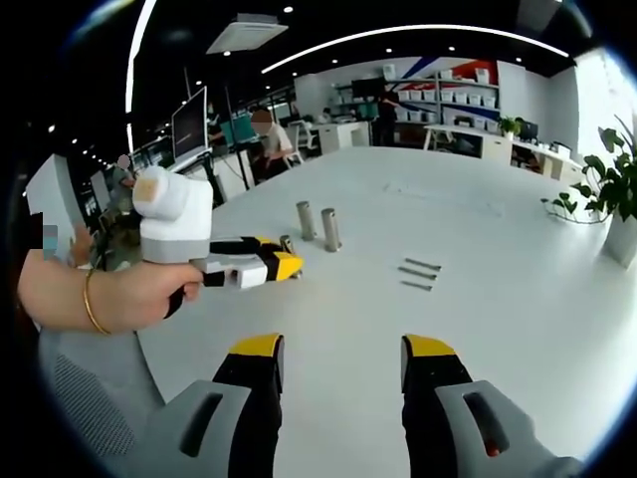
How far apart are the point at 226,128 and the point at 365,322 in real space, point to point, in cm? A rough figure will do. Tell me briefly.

The distance from the point at 226,128 to the point at 365,322 is 205 cm.

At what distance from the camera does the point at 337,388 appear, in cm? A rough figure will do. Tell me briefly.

Along the camera's viewing axis, the point at 337,388 is 15 cm out.

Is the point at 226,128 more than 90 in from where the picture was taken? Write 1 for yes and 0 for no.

0

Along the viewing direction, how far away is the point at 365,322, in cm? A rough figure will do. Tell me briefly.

The camera sees the point at 365,322 at a depth of 21 cm.

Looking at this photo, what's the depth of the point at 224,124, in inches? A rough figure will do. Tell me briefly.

The point at 224,124 has a depth from the camera of 62 in.

